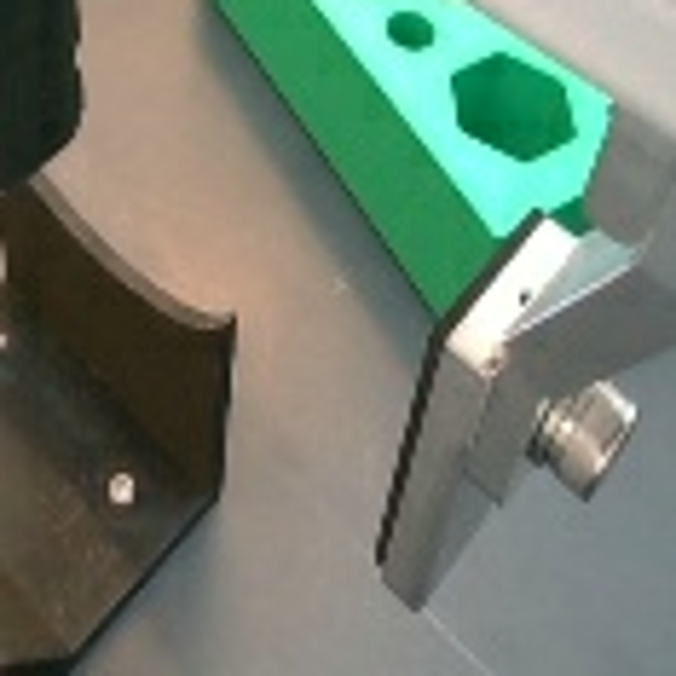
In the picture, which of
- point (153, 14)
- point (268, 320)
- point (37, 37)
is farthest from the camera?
point (153, 14)

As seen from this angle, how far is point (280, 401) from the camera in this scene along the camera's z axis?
0.366 metres

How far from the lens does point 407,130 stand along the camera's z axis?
0.388 metres

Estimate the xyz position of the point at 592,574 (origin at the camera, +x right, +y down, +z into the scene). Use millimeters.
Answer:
(92, 66, 348)

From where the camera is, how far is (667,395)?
400 mm

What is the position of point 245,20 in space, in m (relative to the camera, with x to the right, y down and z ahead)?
(-0.048, -0.120, 0.473)

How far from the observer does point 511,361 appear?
0.110 meters

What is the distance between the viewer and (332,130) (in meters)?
0.433

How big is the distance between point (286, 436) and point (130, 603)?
0.083 metres

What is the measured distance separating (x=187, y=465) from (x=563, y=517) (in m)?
0.143

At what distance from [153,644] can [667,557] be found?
0.634 ft

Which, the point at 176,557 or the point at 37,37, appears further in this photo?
the point at 176,557

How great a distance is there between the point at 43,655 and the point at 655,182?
23.2 cm

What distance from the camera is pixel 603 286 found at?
0.102m

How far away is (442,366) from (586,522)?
0.858ft

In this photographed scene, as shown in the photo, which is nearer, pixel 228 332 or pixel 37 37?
pixel 37 37

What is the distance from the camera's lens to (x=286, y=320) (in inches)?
15.31

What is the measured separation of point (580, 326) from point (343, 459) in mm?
256

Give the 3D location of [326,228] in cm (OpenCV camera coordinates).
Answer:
(-0.6, -3.7, 42.1)

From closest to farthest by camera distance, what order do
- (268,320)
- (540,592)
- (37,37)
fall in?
(37,37) < (540,592) < (268,320)

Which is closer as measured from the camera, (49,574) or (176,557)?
(49,574)

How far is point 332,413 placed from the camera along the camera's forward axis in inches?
14.48

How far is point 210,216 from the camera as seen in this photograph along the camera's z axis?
41.4cm
